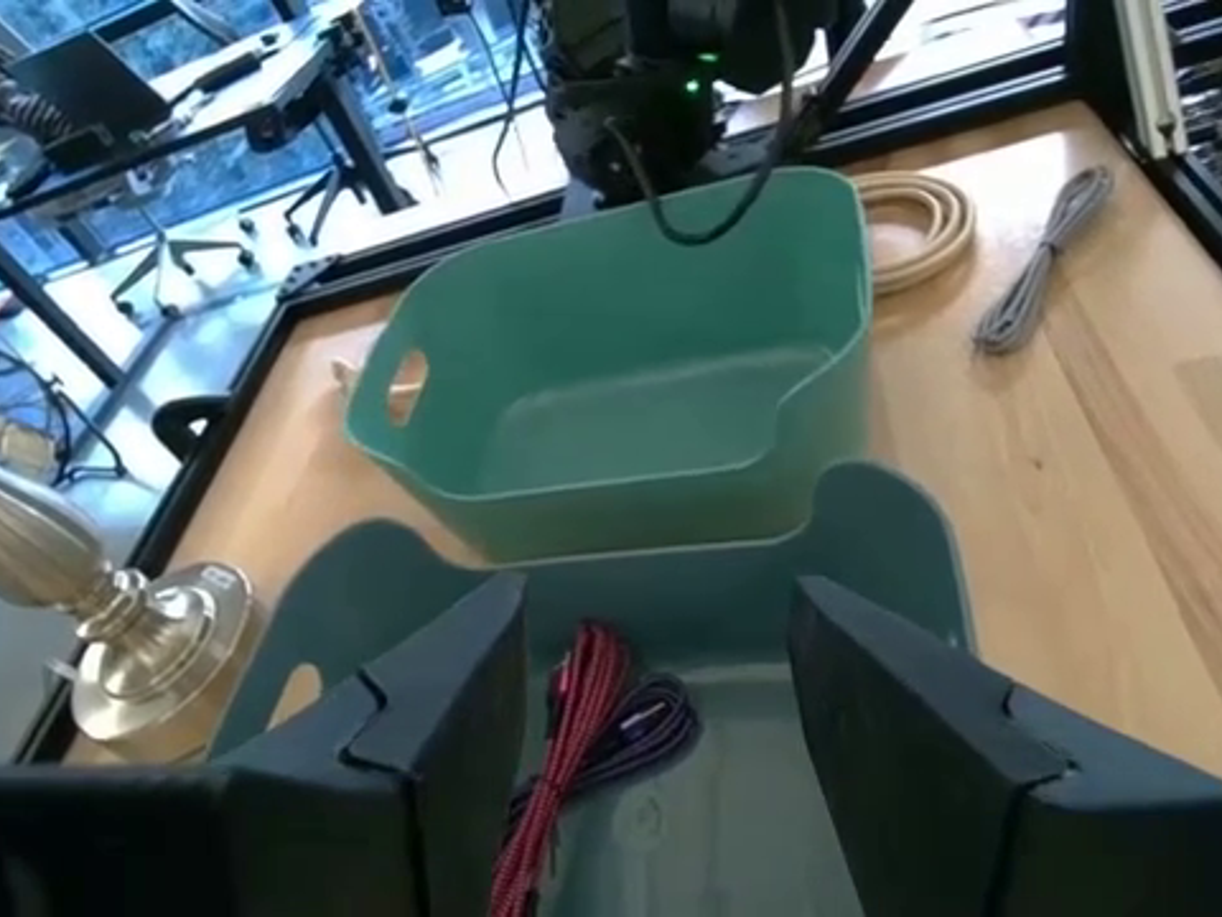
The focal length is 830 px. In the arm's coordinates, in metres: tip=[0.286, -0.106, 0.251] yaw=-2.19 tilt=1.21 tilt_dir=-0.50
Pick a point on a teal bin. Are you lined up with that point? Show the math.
Teal bin: pixel (637, 411)
Going straight down, the gripper lands: below the image
Offset right in the image ≈ -0.054 m
Offset up in the image ≈ 0.368 m
Image right, in the arm's axes = (cos(yaw), sin(yaw)) = (cos(-2.19), sin(-2.19)) = (-0.580, -0.814)
Image up, in the arm's axes = (-sin(yaw), cos(yaw)) = (0.814, -0.580)
Move = offset right × image right + offset up × image up = -0.054 × (-0.580, -0.814) + 0.368 × (0.814, -0.580) = (0.331, -0.169) m
Target = tip + move = (0.286, -0.106) + (0.331, -0.169) = (0.617, -0.275) m
Distance to move = √(0.331² + (-0.169)²) = 0.372 m
Lined up (within 0.02 m)? 0.372 ≥ 0.02, so no
